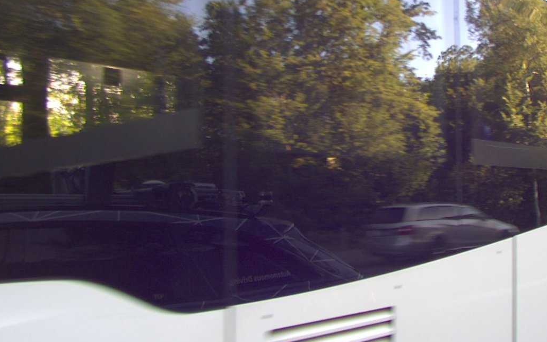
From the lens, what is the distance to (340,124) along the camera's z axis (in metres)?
1.66

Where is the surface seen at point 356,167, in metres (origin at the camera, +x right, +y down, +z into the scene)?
(0.27, -0.01, 1.69)

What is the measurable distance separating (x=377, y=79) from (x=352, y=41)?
17 centimetres

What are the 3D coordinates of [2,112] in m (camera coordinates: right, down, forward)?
(-0.80, -0.17, 1.68)

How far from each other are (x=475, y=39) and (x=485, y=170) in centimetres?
52

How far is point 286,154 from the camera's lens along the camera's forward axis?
1.52m

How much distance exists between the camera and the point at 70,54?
1.44 metres

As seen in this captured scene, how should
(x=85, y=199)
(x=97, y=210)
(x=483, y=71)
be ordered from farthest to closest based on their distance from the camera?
1. (x=483, y=71)
2. (x=85, y=199)
3. (x=97, y=210)

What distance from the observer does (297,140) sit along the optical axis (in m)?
1.56

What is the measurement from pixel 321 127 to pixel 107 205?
2.21 feet

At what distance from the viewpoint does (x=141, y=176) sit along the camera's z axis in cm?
126

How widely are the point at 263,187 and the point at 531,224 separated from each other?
1695cm

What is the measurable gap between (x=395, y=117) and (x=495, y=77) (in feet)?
2.25

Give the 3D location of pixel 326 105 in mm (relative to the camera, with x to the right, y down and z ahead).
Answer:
(168, -196, 1631)

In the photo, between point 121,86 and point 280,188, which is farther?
point 280,188

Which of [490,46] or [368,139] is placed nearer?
[368,139]

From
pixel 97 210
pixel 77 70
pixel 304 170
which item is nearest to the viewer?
pixel 97 210

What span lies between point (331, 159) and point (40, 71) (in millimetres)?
900

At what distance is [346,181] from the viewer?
1644 millimetres

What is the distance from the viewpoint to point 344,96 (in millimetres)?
1656

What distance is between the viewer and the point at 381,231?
39.6 feet

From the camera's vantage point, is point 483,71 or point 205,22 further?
point 483,71

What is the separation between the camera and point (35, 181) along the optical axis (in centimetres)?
142
